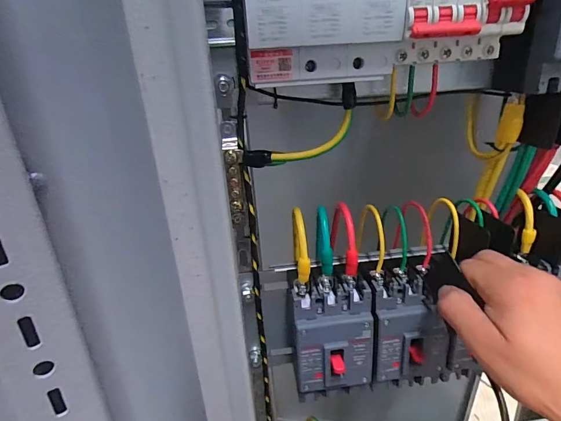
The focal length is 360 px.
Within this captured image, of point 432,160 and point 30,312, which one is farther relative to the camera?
point 432,160

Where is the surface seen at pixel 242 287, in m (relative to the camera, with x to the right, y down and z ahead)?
(-0.041, 0.083, 0.387)

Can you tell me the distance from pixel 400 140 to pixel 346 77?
28.9 centimetres

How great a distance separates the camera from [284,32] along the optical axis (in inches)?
9.68

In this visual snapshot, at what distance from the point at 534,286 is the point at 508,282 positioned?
0.015m

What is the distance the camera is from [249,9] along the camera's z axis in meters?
0.238

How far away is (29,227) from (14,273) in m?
0.013

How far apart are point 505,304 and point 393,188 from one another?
12.88 inches

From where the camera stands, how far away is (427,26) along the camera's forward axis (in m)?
0.248

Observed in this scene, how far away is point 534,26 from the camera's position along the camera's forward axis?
288mm

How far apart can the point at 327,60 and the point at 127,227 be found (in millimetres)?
200

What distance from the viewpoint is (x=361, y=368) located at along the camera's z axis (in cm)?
35.9

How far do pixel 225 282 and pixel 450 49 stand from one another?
0.857ft

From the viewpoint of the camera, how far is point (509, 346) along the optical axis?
0.803 feet

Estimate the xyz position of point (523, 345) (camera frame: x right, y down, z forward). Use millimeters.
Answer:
(163, 90, 241)

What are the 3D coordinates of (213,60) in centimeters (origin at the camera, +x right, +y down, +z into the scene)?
(-5.5, -12.4, 29.5)

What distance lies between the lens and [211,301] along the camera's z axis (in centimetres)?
12.5

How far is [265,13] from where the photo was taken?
239 millimetres

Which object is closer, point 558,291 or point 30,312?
point 30,312

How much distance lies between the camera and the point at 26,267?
0.094m

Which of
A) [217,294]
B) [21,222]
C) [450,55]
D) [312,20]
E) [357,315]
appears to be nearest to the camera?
[21,222]

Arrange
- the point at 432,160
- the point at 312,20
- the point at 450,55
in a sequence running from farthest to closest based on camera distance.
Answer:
the point at 432,160 → the point at 450,55 → the point at 312,20

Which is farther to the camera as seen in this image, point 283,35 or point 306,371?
point 306,371
